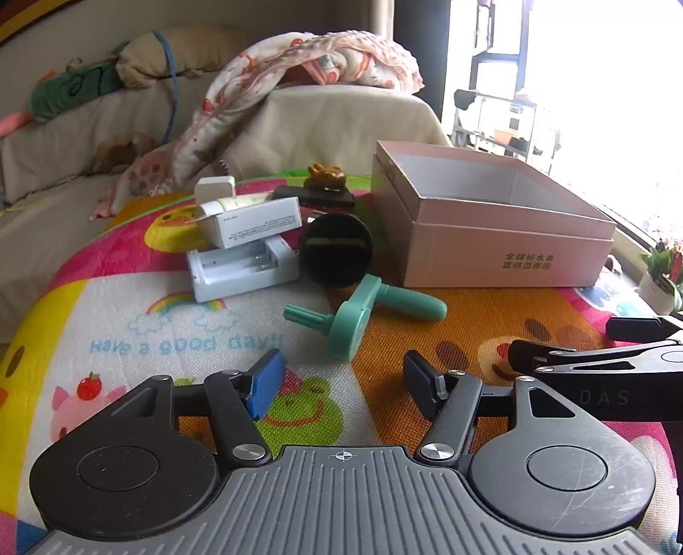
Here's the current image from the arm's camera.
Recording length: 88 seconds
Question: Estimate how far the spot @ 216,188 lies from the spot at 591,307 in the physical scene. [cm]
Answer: approx. 38.7 centimetres

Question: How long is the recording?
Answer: 88 seconds

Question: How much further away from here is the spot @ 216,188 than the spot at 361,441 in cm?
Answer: approx. 18.3 centimetres

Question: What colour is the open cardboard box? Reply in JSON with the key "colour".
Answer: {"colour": "pink"}

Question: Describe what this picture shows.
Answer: A black and grey gripper faces a table with a bright cartoon cloth, holding a green handled object, some small white and black items and an open box, with a covered sofa and a bright window behind.

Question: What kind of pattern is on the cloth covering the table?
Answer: The cloth has colourful patches printed with cartoon animals, a rainbow and some lettering.

